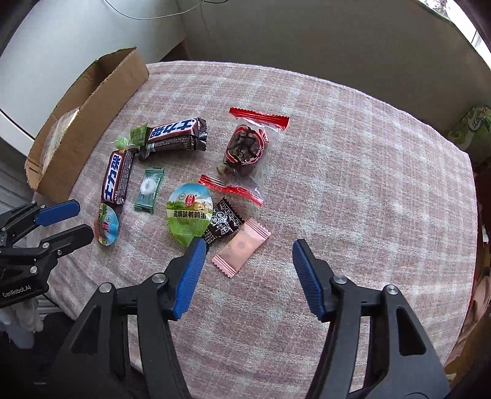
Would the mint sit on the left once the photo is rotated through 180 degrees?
no
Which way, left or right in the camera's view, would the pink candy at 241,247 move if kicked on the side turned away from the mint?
left
